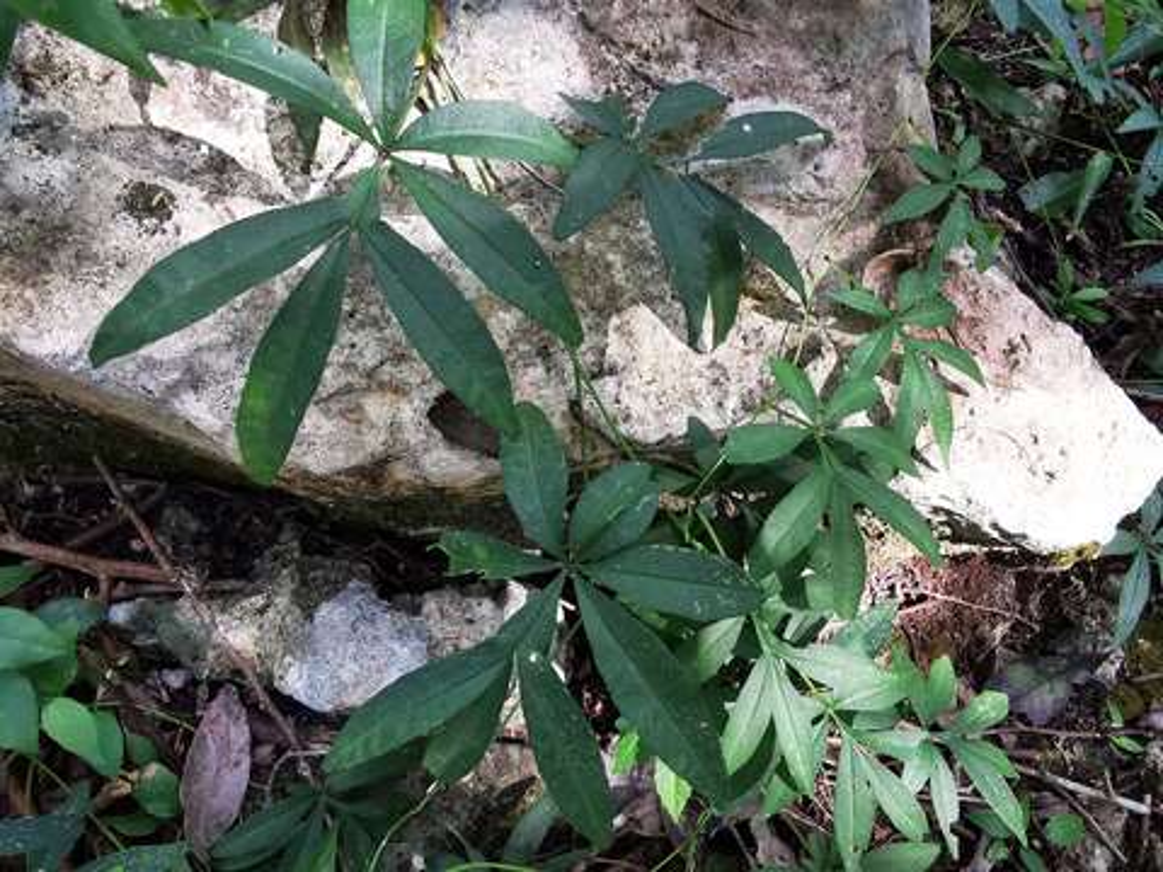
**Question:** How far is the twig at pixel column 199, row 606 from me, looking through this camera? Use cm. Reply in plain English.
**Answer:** Relative to the camera, the twig at pixel column 199, row 606 sits at a depth of 90 cm.

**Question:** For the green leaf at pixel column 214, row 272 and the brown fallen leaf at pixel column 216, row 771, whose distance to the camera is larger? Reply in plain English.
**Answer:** Between the brown fallen leaf at pixel column 216, row 771 and the green leaf at pixel column 214, row 272, the one that lies farther from the camera is the brown fallen leaf.

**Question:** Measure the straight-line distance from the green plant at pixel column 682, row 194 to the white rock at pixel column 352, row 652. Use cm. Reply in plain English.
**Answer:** The distance of the green plant at pixel column 682, row 194 from the white rock at pixel column 352, row 652 is about 30 cm.

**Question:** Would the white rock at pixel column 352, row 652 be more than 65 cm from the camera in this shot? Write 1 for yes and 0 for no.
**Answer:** 1

